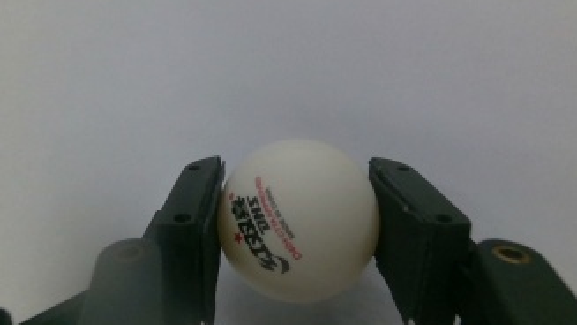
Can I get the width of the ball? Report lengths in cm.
3.3 centimeters
